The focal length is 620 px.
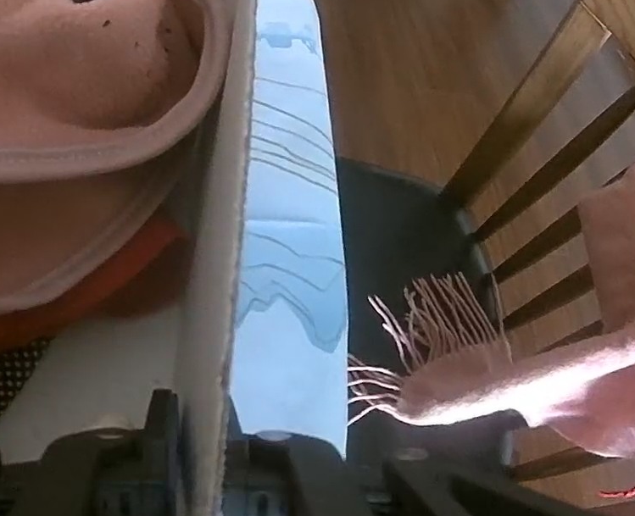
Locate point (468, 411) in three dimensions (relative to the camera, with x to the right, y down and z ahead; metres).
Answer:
(0.133, 0.129, 0.528)

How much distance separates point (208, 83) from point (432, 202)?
1.853 ft

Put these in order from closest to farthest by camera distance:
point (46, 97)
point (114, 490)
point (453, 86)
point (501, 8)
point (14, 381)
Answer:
point (114, 490), point (46, 97), point (14, 381), point (453, 86), point (501, 8)

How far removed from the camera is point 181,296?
22.0cm

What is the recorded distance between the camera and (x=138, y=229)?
19.4 cm

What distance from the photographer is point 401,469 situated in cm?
8.5

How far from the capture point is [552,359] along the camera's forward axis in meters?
0.493

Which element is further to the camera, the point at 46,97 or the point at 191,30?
the point at 191,30

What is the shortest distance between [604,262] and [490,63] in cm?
115.1

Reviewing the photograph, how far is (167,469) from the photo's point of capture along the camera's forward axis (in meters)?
0.092

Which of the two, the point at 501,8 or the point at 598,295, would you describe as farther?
the point at 501,8

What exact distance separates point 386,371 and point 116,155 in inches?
18.27

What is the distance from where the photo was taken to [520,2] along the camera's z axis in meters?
1.706

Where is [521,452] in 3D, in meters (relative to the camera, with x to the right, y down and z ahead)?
(0.220, 0.199, 0.623)

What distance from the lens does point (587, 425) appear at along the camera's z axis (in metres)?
0.500

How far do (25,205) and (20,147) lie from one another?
1.8 cm

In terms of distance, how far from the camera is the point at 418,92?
1.384m

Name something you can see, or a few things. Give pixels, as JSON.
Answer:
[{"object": "cardboard box wall", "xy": [231, 190]}]
